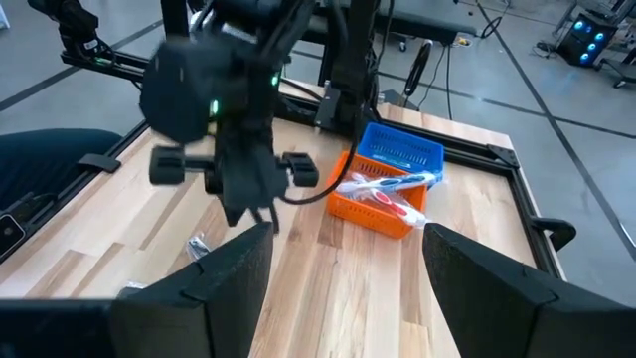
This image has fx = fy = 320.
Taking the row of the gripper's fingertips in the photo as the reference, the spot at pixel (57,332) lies below it.
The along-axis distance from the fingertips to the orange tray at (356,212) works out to 352 mm.
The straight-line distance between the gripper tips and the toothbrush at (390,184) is 414 mm.
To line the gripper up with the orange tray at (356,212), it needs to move 46 mm to the right.
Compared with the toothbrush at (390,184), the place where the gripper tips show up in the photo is lower.
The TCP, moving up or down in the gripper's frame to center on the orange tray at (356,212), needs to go 165 mm down.
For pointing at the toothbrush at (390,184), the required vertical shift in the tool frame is down.
